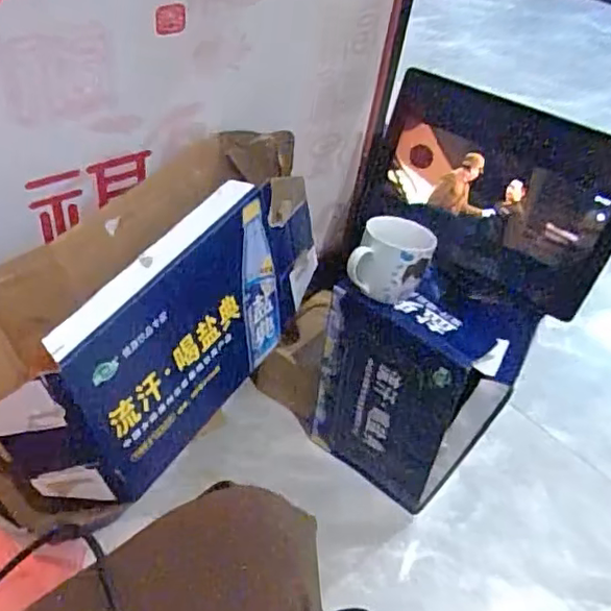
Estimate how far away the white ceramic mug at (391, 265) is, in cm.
75.0
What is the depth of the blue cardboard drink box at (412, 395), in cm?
87.3
